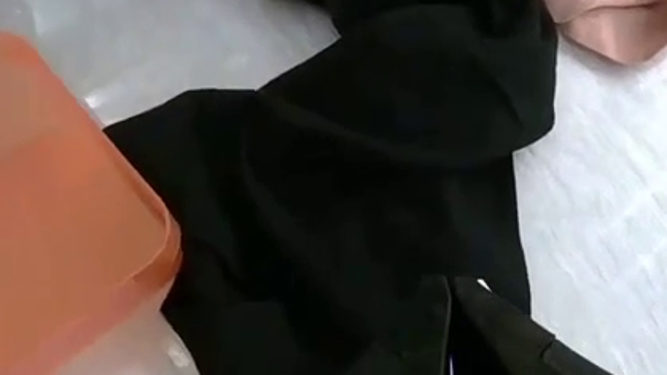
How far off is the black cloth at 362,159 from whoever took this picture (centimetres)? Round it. 26 cm.
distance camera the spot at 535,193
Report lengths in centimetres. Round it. 30 cm.
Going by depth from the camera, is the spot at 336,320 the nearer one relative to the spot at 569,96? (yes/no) Yes.
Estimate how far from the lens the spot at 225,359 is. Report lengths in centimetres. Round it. 25 cm.
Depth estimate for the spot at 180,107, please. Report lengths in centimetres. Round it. 28 cm.
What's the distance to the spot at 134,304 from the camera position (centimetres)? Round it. 27 cm.
